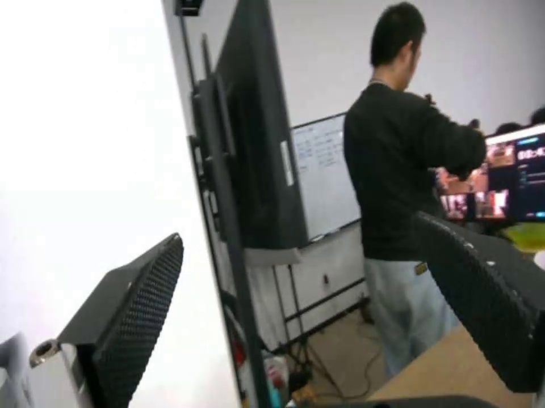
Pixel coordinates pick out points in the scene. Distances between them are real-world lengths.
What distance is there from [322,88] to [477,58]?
2166mm

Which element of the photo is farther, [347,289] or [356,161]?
[347,289]

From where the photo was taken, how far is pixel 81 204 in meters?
0.538

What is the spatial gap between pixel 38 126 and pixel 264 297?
2469 millimetres

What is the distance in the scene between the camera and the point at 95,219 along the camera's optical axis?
0.548m

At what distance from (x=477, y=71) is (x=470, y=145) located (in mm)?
3363

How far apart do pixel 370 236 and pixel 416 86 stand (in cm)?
260.4

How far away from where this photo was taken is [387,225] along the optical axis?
3.616ft

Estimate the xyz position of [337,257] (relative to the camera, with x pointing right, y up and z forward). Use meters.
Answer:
(0.758, -0.435, 3.155)

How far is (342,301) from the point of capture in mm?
3127

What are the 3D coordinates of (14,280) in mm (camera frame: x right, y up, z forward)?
(-466, -101, 499)

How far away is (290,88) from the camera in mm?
2815

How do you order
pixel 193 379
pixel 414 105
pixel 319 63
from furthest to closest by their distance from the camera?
pixel 319 63
pixel 414 105
pixel 193 379

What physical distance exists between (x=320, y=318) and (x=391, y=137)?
7.517ft

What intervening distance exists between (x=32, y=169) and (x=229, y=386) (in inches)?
20.86

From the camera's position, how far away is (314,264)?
3.064 metres

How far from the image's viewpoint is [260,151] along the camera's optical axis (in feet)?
2.242

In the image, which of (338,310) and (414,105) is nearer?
(414,105)

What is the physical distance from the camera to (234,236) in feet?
2.500

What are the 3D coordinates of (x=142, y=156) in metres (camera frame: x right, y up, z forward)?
(-0.269, 0.080, 0.576)

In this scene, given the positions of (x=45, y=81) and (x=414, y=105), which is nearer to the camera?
(x=45, y=81)

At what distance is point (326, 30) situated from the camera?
294.5cm

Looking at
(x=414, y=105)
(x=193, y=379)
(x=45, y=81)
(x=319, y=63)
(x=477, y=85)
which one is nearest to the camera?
(x=45, y=81)
